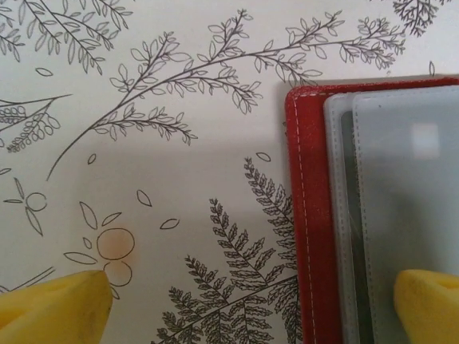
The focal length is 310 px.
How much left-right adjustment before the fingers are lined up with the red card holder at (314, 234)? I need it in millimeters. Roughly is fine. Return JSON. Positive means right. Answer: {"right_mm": 17}
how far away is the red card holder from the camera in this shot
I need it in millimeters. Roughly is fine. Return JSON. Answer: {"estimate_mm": 101}
